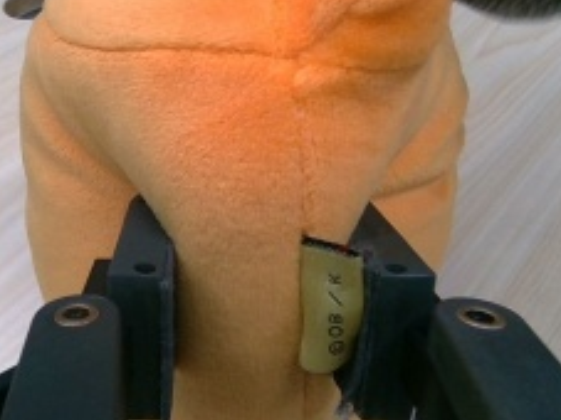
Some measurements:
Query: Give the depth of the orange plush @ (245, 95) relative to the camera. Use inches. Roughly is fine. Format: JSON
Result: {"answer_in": 3}
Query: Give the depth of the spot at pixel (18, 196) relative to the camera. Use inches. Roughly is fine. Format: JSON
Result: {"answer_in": 9}
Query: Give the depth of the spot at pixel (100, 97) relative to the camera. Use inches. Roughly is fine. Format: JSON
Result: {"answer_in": 3}
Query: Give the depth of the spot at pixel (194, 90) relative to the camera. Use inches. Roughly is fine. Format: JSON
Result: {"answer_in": 3}
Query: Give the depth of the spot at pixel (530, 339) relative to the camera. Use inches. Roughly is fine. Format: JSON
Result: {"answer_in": 3}
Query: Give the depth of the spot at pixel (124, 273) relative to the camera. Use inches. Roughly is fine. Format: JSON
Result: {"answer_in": 3}
